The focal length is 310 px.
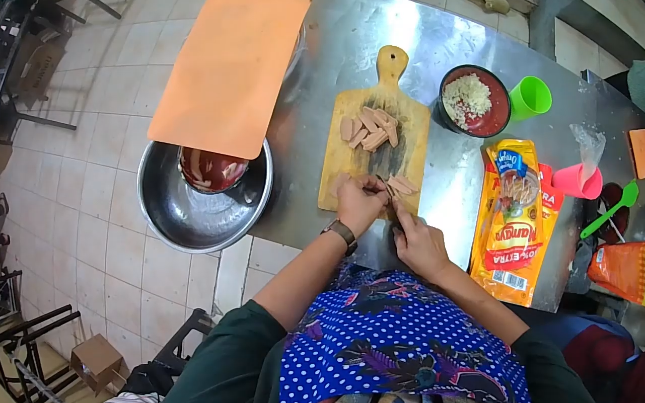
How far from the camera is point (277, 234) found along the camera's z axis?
60.1 cm

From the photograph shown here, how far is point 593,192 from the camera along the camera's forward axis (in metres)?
0.435

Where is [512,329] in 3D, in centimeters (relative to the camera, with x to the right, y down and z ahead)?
(26.5, 17.4, 34.4)

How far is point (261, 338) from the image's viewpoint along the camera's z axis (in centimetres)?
32.1

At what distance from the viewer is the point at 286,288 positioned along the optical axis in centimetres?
37.8

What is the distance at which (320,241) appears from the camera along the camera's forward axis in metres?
0.440

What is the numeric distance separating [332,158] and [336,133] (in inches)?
1.89

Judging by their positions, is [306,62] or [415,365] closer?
[415,365]

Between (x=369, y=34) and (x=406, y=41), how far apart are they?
0.080 meters

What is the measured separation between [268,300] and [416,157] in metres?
0.371

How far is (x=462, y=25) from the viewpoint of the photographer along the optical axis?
571mm

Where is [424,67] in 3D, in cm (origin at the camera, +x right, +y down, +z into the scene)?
(20.5, -28.6, 57.9)

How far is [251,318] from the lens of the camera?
340 mm

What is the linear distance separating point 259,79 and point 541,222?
0.628 metres

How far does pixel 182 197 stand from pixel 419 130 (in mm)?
483

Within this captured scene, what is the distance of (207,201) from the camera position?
1.945 feet

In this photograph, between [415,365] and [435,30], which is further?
[435,30]

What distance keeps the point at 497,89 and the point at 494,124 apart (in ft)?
0.235

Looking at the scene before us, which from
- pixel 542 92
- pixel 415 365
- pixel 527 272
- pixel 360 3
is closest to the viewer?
pixel 415 365

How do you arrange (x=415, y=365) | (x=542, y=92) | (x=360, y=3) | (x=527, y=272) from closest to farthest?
(x=415, y=365), (x=542, y=92), (x=527, y=272), (x=360, y=3)

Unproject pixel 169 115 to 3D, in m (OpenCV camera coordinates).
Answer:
(-0.292, -0.170, 0.522)

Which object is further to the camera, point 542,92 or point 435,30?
point 435,30

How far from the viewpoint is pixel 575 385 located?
0.705 feet
